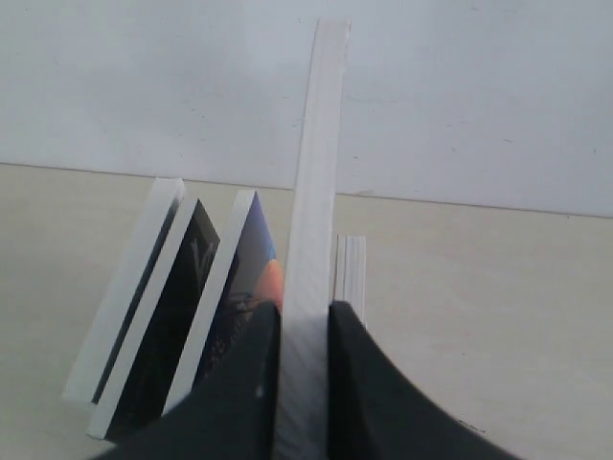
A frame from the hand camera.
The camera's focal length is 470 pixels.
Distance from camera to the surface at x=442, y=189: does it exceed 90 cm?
nope
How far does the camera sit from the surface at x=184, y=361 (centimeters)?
24.6 cm
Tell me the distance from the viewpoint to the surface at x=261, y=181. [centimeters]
57.1 cm
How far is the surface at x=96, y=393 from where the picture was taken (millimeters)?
240 mm
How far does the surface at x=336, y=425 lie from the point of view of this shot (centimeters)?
9.3 cm
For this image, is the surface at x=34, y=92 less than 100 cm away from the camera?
yep
